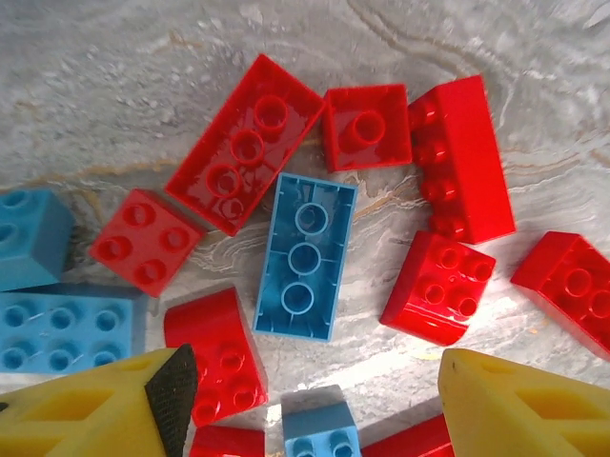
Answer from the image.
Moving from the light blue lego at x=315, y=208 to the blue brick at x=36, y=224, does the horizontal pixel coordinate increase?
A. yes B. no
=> B. no
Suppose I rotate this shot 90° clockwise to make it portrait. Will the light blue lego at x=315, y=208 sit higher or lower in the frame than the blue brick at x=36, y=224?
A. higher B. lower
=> B. lower
